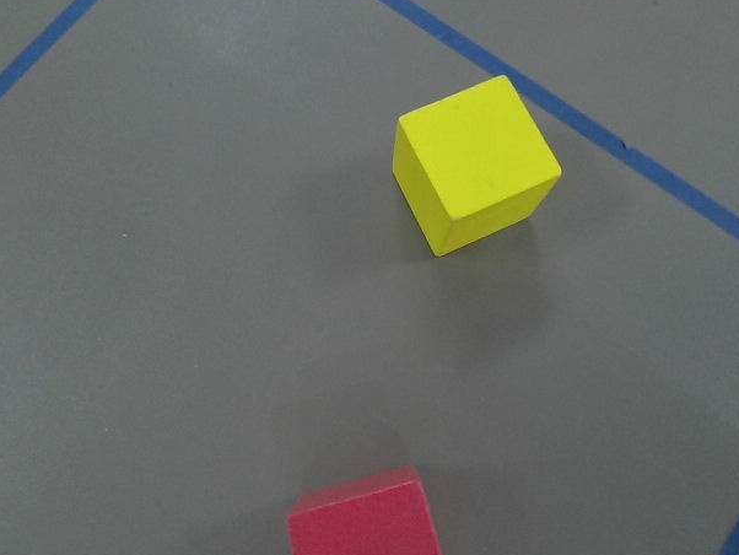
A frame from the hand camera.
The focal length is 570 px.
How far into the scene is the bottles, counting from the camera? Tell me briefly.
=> I can't spot any bottles.
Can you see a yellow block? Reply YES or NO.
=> YES.
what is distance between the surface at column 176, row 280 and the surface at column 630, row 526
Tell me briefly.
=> 0.229 m
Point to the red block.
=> column 365, row 524
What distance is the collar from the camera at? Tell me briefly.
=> I can't find the collar in this picture.
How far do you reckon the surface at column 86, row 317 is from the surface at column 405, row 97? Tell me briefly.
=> 0.186 m or so.
